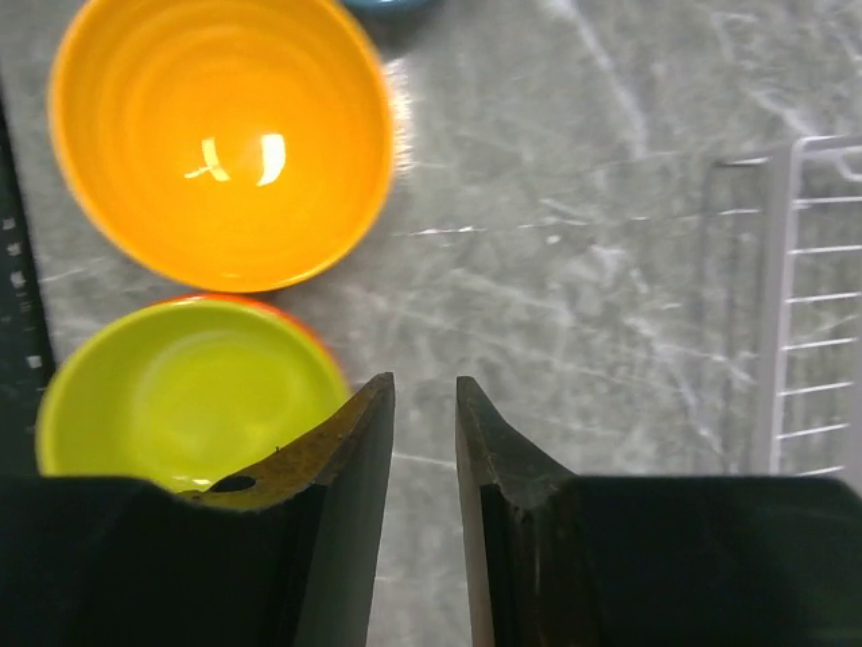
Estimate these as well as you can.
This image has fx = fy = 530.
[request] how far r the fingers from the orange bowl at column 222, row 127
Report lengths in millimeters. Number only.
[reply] 162
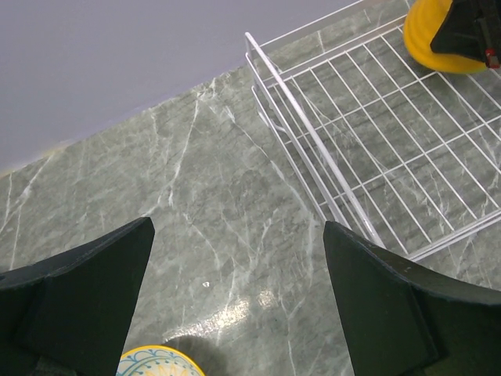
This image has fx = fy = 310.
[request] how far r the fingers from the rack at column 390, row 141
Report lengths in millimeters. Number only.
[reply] 316
